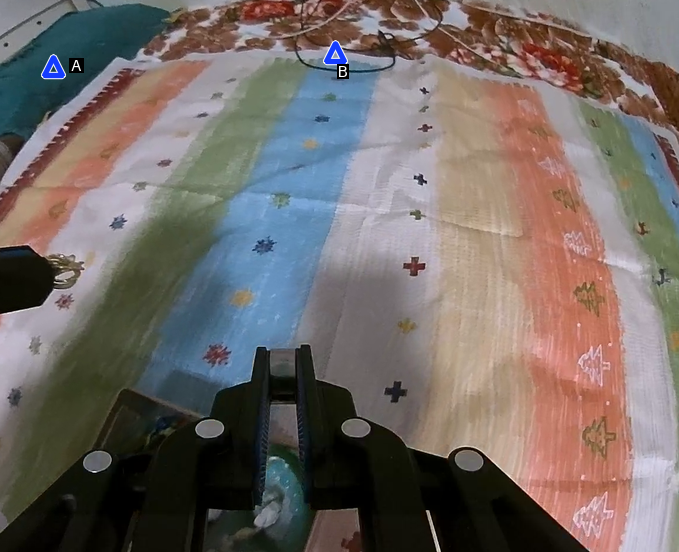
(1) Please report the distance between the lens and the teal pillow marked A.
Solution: In camera coordinates, the teal pillow marked A has a depth of 519 mm.
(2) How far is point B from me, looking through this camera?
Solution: Relative to the camera, point B sits at a depth of 612 mm.
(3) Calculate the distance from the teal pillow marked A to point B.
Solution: The distance separating the teal pillow marked A and point B is roughly 637 mm.
